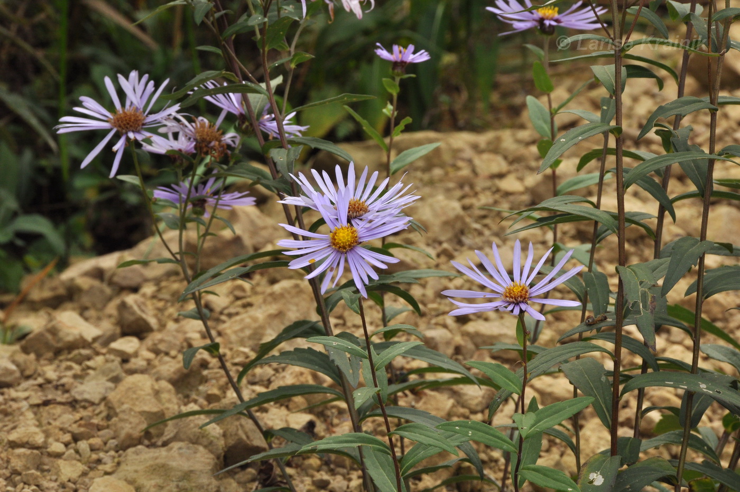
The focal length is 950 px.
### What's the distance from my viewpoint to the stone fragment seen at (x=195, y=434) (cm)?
About 38.9 cm.

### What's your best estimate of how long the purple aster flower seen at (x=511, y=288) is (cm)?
My estimate is 4.3 cm.

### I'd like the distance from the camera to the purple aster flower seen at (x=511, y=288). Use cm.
The depth is 28.1 cm.

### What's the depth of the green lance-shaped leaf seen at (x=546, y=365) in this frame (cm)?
The depth is 28.3 cm.

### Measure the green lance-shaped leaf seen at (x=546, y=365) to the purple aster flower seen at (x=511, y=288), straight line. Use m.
Approximately 0.025 m.

